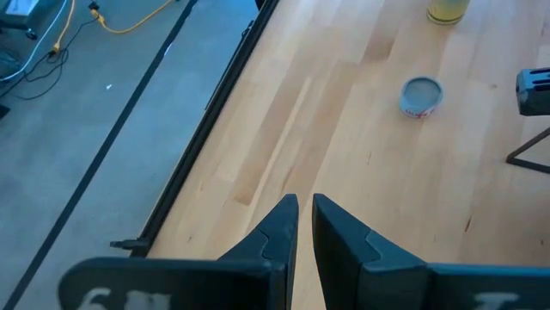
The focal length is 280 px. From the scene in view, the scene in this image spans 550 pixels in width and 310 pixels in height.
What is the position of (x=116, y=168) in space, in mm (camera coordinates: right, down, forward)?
(-1003, 65, 1721)

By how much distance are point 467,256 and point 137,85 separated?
211.5 centimetres

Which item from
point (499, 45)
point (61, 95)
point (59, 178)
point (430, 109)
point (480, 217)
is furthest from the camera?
point (61, 95)

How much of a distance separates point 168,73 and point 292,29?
1.553m

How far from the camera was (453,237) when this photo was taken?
410mm

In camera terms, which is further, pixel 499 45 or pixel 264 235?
pixel 499 45

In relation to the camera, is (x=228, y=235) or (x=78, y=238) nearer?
(x=228, y=235)

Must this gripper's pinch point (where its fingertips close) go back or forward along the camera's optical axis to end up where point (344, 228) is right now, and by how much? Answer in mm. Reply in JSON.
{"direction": "back", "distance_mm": 35}

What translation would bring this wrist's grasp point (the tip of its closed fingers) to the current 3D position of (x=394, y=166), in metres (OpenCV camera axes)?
(0.187, -0.004, 0.358)

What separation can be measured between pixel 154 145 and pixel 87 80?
0.952 meters

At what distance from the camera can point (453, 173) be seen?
1.451 feet

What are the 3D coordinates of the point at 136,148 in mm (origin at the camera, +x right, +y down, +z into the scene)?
(-890, -59, 1744)

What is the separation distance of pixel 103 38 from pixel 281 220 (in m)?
2.788

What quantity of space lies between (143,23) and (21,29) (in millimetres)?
1300

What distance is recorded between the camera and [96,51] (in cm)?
221.6

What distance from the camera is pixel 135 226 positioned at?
1526mm

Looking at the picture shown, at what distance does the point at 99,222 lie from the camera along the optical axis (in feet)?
5.235

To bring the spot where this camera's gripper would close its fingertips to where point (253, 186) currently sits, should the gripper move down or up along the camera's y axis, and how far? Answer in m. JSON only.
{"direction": "down", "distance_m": 0.033}

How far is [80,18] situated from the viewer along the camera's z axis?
242.3 centimetres

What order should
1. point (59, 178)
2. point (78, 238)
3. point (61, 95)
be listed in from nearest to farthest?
point (78, 238)
point (59, 178)
point (61, 95)

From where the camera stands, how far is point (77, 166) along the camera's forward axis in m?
1.805

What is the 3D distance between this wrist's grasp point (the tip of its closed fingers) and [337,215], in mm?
27

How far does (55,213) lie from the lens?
170.0cm

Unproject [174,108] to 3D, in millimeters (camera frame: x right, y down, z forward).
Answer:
(-662, -316, 1790)

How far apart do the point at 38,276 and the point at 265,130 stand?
1815 millimetres

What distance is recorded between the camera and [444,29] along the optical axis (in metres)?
0.539

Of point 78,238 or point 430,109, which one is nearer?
point 430,109
